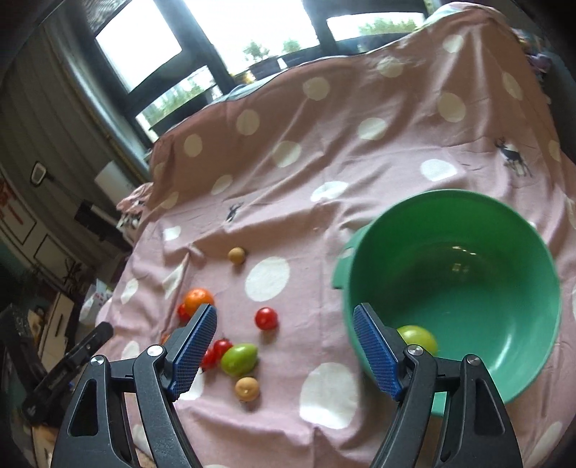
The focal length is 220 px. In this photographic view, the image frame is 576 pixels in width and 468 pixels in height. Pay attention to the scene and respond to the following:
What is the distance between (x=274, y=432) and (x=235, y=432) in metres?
0.04

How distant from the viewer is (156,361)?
6.3 cm

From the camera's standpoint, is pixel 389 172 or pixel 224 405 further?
pixel 389 172

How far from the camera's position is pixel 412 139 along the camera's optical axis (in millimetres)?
360

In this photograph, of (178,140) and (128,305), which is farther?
(178,140)

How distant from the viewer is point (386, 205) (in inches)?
11.48

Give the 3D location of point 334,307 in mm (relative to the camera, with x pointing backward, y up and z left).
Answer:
(-215, -61, -47)

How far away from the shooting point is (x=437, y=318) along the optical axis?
18.0 cm

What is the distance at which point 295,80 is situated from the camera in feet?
1.46

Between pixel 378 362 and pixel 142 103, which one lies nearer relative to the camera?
pixel 378 362

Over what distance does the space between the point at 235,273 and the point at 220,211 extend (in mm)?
189

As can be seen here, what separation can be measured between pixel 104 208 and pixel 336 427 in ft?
5.17

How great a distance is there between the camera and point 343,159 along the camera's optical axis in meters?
0.40

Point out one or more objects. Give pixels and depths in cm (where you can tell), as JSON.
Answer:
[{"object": "brown fruit", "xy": [247, 388], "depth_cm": 19.4}, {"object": "green bowl", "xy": [510, 345]}, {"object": "tomato", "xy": [267, 318], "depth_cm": 24.4}, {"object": "green fruit", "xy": [238, 358], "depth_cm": 21.5}]

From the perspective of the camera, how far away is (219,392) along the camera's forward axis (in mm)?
219

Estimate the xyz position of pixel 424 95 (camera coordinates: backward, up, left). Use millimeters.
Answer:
(-332, 334, -303)

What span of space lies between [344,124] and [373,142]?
0.08 meters

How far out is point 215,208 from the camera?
48.9 centimetres
